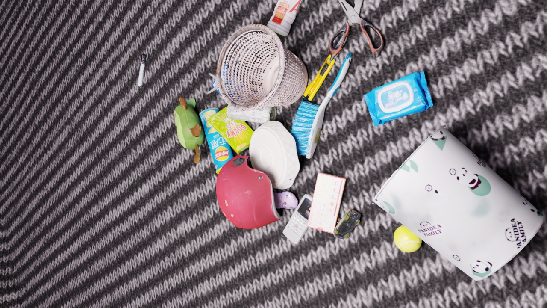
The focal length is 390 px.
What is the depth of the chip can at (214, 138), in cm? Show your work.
Opposite edges: (207, 108), (224, 164)
True size across the view ≈ 19.4 cm
Size in pixels = √((224 - 207)² + (164 - 108)²) = 59 px
Distance = focal length · true size / size in pixels = 390 · 19.4 / 59 = 128.2 cm
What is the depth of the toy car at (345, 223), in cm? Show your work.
Opposite edges: (357, 211), (337, 238)
True size across the view ≈ 8.8 cm
Size in pixels = √((357 - 337)² + (238 - 211)²) = 34 px
Distance = focal length · true size / size in pixels = 390 · 8.8 / 34 = 100.9 cm
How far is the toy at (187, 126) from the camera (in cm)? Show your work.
Opposite edges: (180, 97), (198, 162)
True size across the view ≈ 22.9 cm
Size in pixels = √((198 - 180)² + (162 - 97)²) = 67 px
Distance = focal length · true size / size in pixels = 390 · 22.9 / 67 = 133.3 cm
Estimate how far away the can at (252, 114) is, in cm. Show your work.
Opposite edges: (227, 114), (276, 115)
True size across the view ≈ 15.2 cm
Size in pixels = √((276 - 227)² + (115 - 114)²) = 49 px
Distance = focal length · true size / size in pixels = 390 · 15.2 / 49 = 121.0 cm
